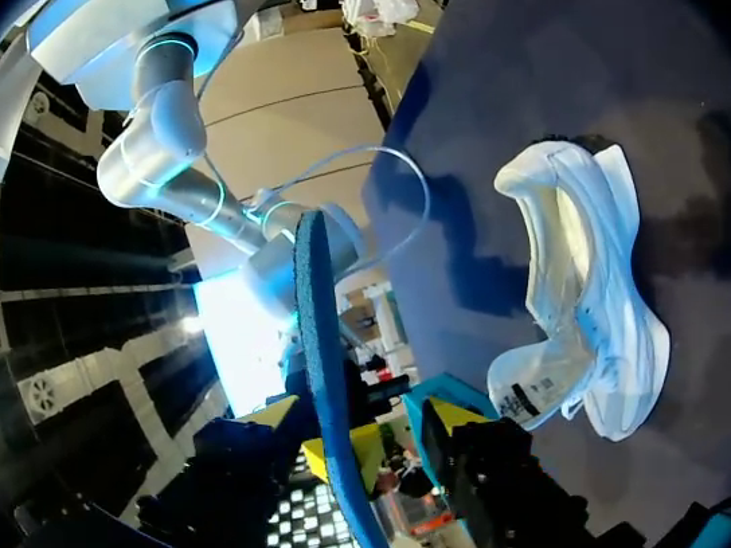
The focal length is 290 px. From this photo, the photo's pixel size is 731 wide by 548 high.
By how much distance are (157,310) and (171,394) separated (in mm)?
1800

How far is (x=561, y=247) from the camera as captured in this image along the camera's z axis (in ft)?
0.71

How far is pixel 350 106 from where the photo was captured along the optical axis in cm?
220.1

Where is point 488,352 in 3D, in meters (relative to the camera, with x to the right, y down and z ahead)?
(0.236, 0.148, 0.494)

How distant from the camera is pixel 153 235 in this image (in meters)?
5.27

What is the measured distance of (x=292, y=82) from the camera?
6.743 ft

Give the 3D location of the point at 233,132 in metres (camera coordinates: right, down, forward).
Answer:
(-1.077, -1.183, 1.950)

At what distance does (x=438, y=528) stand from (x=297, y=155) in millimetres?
3855

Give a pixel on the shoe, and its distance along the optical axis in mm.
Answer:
(581, 312), 146 mm

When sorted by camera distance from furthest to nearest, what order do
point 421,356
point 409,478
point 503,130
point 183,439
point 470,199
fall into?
point 183,439 → point 409,478 → point 421,356 → point 470,199 → point 503,130

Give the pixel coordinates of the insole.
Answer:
(319, 352)

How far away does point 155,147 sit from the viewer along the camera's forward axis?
28.0 centimetres

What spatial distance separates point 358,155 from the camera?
7.225 feet

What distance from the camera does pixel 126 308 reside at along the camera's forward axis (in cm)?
397.1

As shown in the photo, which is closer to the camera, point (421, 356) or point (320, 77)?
point (421, 356)

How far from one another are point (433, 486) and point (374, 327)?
121.1cm

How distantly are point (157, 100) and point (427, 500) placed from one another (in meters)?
3.48

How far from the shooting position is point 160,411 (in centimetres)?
393.8
